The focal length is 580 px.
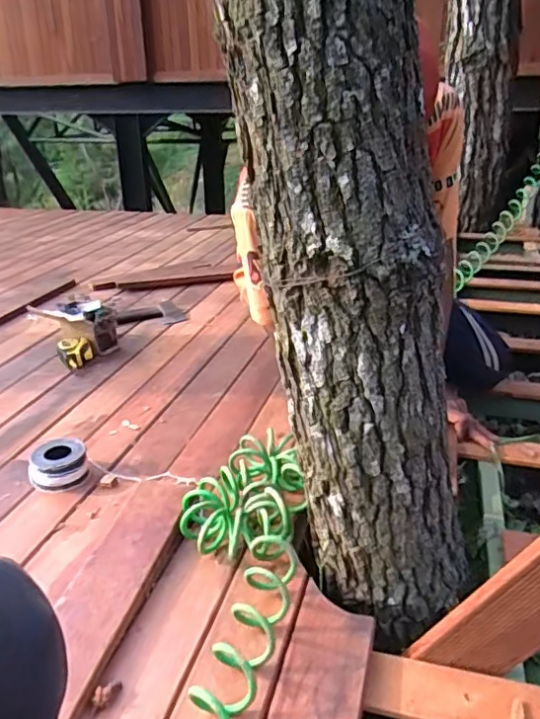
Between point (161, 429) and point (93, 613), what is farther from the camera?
point (161, 429)

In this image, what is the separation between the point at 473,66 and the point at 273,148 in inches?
87.41

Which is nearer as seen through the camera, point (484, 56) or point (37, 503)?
point (37, 503)

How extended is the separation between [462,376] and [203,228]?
1669 millimetres

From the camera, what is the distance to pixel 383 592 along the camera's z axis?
739mm

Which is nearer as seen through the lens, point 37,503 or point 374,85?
point 374,85

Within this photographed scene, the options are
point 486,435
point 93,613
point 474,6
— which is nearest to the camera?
point 93,613

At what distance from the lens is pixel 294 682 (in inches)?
24.34

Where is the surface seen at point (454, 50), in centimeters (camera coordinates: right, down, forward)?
(76.1, -127.2, 235.5)

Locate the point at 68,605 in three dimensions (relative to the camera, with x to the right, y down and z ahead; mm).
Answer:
(-235, 287, 692)

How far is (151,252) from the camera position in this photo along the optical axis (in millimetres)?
2301

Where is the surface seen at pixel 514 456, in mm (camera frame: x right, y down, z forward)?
(427, 169, 1014)

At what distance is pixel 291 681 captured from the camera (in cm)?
62.0

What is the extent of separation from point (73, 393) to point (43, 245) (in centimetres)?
140.8

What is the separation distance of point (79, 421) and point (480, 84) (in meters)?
2.159

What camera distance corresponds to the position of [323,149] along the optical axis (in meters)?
0.518

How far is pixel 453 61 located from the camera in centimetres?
237.1

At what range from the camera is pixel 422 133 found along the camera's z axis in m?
0.554

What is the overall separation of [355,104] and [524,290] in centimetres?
150.4

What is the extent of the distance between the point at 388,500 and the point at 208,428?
485 millimetres

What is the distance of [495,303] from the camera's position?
169.8cm

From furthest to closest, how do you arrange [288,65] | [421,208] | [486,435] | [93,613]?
[486,435], [93,613], [421,208], [288,65]

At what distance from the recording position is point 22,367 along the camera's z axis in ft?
4.444
